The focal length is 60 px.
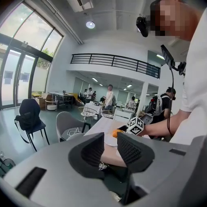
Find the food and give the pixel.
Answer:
(115, 132)

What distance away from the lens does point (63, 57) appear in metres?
3.12

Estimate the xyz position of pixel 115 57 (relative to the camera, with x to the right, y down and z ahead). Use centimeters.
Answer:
(68.2, -278.4, 315.0)

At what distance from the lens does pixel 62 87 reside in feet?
12.75

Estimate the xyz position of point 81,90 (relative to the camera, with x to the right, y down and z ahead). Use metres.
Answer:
(-2.429, -1.473, 6.521)

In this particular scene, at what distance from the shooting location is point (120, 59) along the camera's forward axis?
10.229ft

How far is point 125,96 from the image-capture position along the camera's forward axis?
6385 millimetres

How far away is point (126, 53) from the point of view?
2.96 meters

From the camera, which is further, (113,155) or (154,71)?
(154,71)

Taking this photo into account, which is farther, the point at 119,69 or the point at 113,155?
the point at 119,69

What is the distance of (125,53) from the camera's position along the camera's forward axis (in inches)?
116.71

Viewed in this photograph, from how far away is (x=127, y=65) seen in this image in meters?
3.08

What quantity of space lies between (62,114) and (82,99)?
6.04 meters

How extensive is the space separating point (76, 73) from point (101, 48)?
9.666ft

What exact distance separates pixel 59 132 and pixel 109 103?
201.4cm

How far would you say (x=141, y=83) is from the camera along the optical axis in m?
3.82

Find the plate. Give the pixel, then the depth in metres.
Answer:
(110, 141), 0.471 metres

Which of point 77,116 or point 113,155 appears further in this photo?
point 77,116

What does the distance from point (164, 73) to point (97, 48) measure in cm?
445.9
